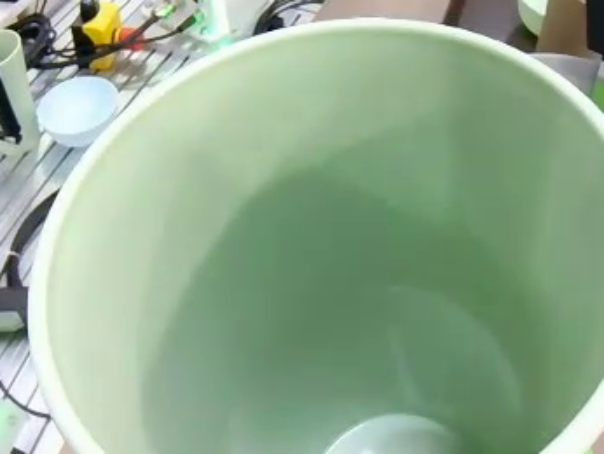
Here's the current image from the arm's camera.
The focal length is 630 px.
Compare the depth of point column 82, row 21 and point column 262, row 234. Which is farther? Point column 82, row 21
Give the 3D distance separating point column 222, row 261 and point column 262, row 234. [metres] ~0.011 meters
What is the depth value of point column 27, row 187 in metres? ~0.784 meters
